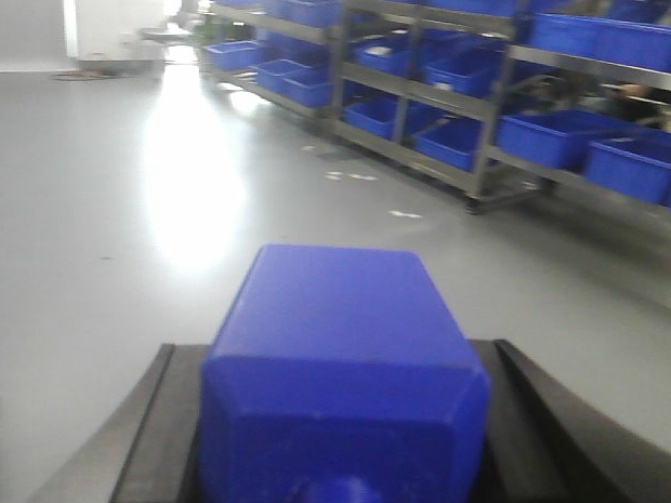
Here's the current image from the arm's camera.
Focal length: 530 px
Can you tell how far pixel (x=340, y=447) is from the camera? Around 7.3 centimetres
In terms of depth, which comes first from the camera: pixel (x=28, y=314) or pixel (x=168, y=467)? Pixel (x=168, y=467)
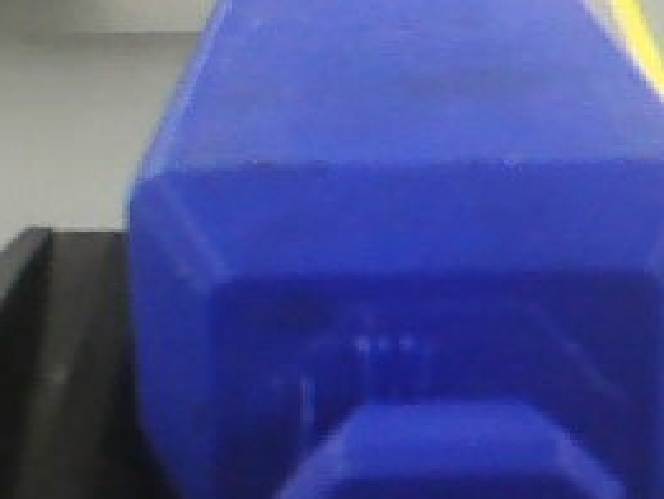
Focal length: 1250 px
Can you tell how far pixel (x=387, y=166) is from the camera? Around 8.9 centimetres
